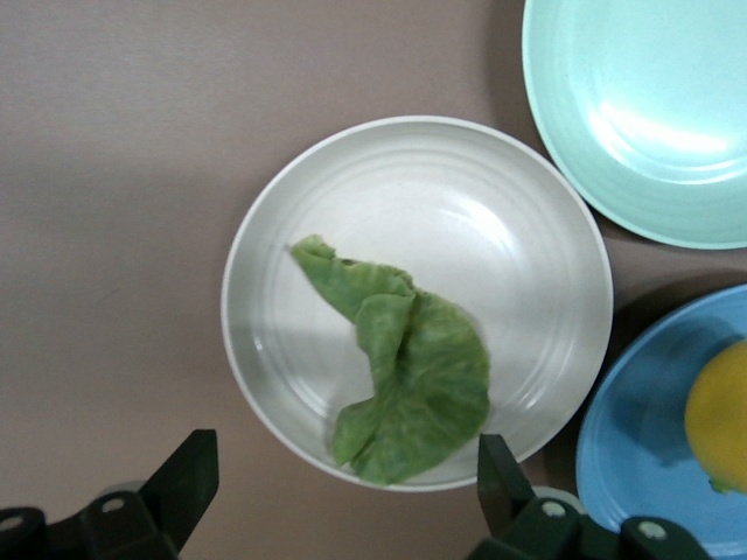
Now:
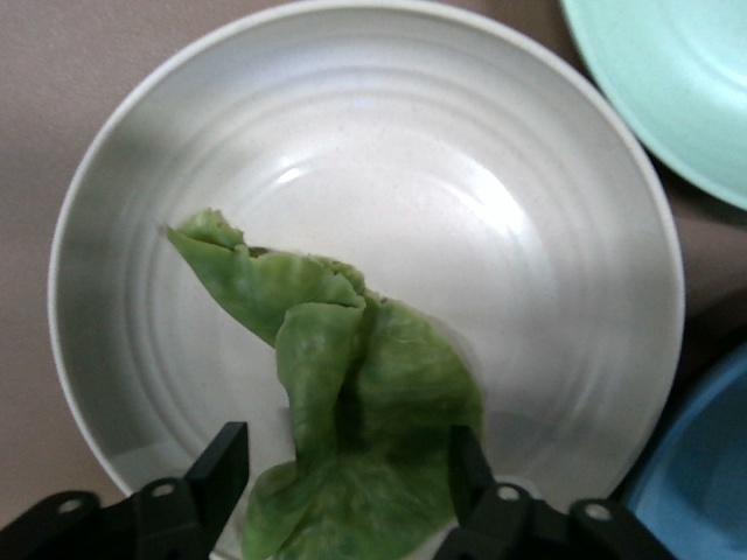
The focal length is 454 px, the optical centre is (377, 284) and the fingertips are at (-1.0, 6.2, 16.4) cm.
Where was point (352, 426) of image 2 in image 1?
[404, 374]
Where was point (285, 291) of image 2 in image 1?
[364, 286]
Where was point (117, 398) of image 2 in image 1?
[252, 356]
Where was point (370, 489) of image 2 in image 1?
[414, 419]
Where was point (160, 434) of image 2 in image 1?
[276, 380]
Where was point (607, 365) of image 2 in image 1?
[569, 337]
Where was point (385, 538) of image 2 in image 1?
[425, 452]
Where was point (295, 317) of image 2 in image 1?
[370, 303]
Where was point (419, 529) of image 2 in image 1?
[446, 447]
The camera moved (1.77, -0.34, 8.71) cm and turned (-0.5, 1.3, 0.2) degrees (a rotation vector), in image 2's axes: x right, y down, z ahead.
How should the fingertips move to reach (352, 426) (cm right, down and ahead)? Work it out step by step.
In image 1: (404, 374)
Lens distortion: small
Without the rotation = (404, 374) rotated by (0.5, -1.3, -0.2) degrees = (394, 370)
Shift in y = 370 - 426 = -56 px
Pixels from centre = 370 - 284 = 86 px
Depth = (focal length × move down - pixels from centre × move ahead) / shift = (454 × (-0.34) - 86 × 8.71) / (-56) = (-154.36 - 749.06) / (-56) = -903.42 / (-56) = 16.1 cm
Right of the camera = (x - centre x) × depth / focal length = (352 - 377) × 16.1 / 454 = -0.9 cm
Down from the camera = (y - centre y) × depth / focal length = (426 - 284) × 16.1 / 454 = 5.0 cm
Offset = (right, down, depth) - fingertips = (-0.9, 5.0, 16.1) - (-1.0, 6.2, 16.4) = (0.1, -1.2, -0.3) cm
Would closing now pinch that exact spot? maybe
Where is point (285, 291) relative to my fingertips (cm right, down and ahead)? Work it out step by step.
In image 1: (364, 286)
Lens distortion: small
Without the rotation = (364, 286) rotated by (0.5, -1.3, -0.2) degrees = (354, 282)
Shift in x = 354 - 285 = 69 px
Pixels from centre = 354 - 377 = -23 px
Depth = (focal length × move right - pixels from centre × move ahead) / shift = (454 × 1.77 - (-23) × 8.71) / 69 = (803.58 - (-200.33)) / 69 = 1003.91 / 69 = 14.5 cm
Right of the camera = (x - centre x) × depth / focal length = (285 - 377) × 14.5 / 454 = -2.9 cm
Down from the camera = (y - centre y) × depth / focal length = (291 - 284) × 14.5 / 454 = 0.2 cm
Offset = (right, down, depth) - fingertips = (-2.9, 0.2, 14.5) - (-1.0, 6.2, 16.4) = (-1.9, -6.0, -1.9) cm
Would closing now pinch that exact spot? no
